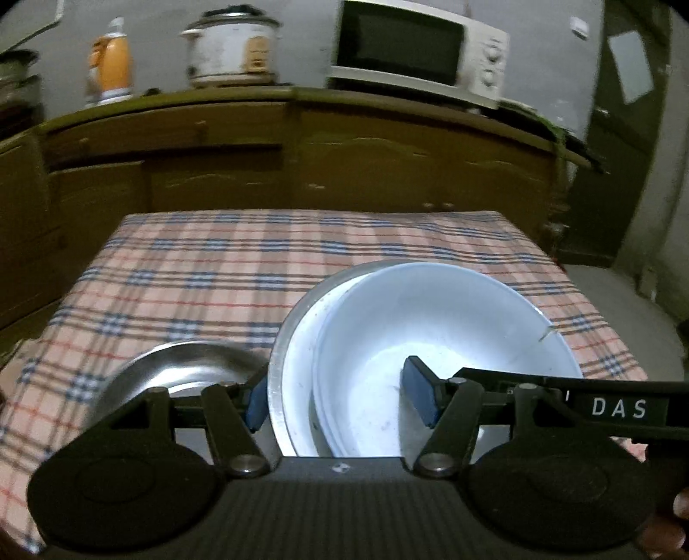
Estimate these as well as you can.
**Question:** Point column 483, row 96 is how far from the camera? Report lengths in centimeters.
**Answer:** around 64.6cm

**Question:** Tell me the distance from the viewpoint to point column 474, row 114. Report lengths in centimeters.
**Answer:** around 61.8cm

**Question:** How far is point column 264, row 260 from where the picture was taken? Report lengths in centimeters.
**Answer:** around 46.8cm

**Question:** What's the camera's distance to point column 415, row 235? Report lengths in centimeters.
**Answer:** around 57.9cm

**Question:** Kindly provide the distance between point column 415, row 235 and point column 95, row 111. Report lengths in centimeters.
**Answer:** around 82.1cm

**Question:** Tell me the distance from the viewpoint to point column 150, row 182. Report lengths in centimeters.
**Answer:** around 66.2cm

